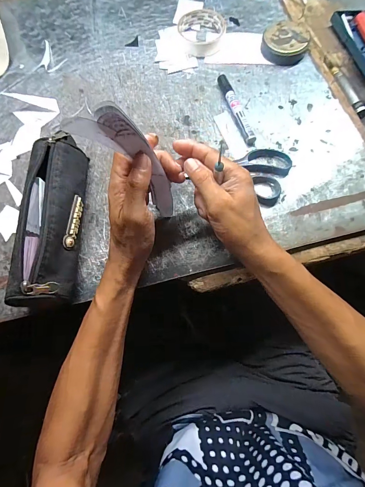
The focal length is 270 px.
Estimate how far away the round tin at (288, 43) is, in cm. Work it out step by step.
Edges: (261, 43), (309, 43)
True span: about 8.1 cm
Apparent span = 309 - 261 = 48 px
Depth = focal length * true span / apparent span = 270 * 8.1 / 48 = 45.6 cm
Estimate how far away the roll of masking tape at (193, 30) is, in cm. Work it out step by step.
Edges: (201, 9), (201, 58)
True span: about 8.6 cm
Apparent span = 58 - 9 = 49 px
Depth = focal length * true span / apparent span = 270 * 8.6 / 49 = 47.4 cm
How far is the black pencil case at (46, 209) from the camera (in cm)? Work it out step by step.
Edges: (64, 132), (35, 308)
True span: about 22.9 cm
Apparent span = sqrt((64 - 35)^2 + (308 - 132)^2) = 178 px
Depth = focal length * true span / apparent span = 270 * 22.9 / 178 = 34.7 cm
